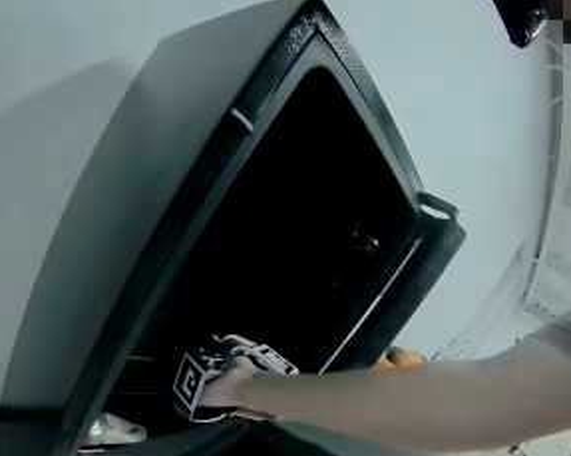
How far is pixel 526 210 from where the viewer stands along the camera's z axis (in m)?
2.499

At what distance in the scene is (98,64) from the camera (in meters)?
0.422

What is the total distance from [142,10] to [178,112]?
13.65 inches

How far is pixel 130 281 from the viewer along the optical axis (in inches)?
7.78

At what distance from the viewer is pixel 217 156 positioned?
0.199 metres

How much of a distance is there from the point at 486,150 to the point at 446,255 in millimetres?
1312

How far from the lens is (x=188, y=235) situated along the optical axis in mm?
202

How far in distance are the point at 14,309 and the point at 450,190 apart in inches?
62.35

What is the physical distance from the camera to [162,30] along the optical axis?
0.462 metres

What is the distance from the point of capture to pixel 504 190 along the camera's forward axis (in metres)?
1.811

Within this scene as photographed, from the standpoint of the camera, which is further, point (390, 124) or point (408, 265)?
point (408, 265)

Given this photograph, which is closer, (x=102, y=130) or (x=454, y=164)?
(x=102, y=130)

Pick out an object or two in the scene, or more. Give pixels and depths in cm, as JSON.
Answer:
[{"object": "fridge", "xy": [293, 233], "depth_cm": 53.0}]

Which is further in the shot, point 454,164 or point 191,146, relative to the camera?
point 454,164

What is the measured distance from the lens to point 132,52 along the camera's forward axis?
447mm

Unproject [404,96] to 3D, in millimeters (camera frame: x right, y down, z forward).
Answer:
(360, -402, 877)

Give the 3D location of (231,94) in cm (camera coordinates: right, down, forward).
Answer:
(-3.5, -9.2, 20.0)

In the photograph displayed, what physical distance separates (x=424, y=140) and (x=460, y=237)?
71.7cm
